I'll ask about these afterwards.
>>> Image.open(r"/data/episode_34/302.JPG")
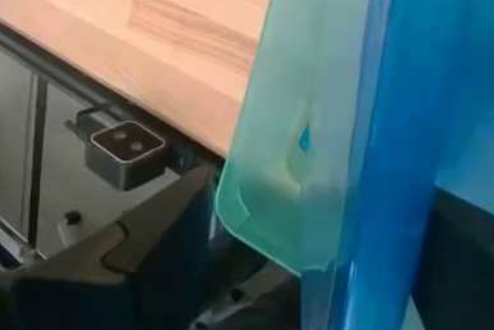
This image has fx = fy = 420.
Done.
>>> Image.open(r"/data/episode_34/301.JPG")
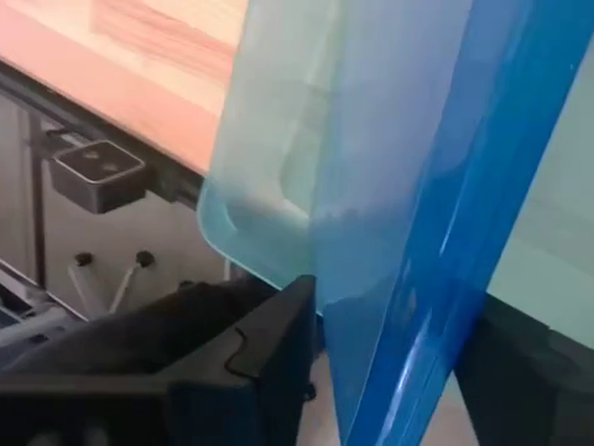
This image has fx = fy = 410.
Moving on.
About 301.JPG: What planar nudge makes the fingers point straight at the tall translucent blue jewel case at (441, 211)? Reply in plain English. You'd go 0.7 cm right and 3.3 cm up.
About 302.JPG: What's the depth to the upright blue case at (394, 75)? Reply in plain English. Somewhere near 7.6 cm.
